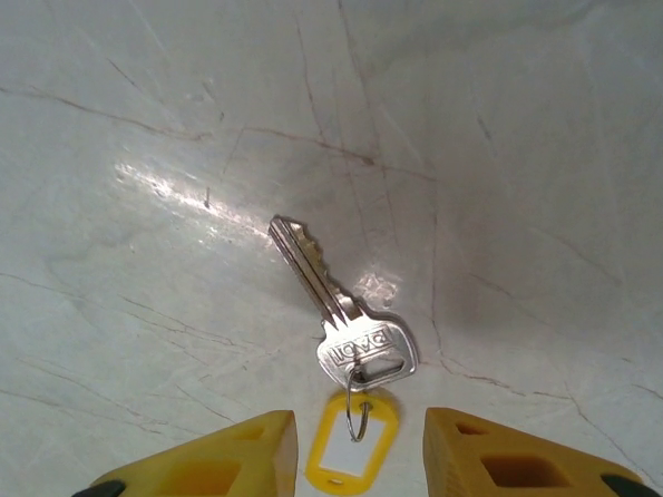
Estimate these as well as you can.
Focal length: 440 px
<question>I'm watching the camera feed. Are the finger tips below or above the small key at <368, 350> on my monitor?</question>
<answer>below</answer>
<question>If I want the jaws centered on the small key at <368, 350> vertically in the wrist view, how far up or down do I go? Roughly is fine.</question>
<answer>3 millimetres up</answer>
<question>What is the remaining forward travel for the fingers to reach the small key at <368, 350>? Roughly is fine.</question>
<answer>25 millimetres</answer>
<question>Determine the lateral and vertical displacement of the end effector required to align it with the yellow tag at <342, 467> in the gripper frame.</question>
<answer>4 millimetres left / 45 millimetres down</answer>
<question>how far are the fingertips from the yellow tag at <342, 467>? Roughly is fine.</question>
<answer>54 millimetres</answer>
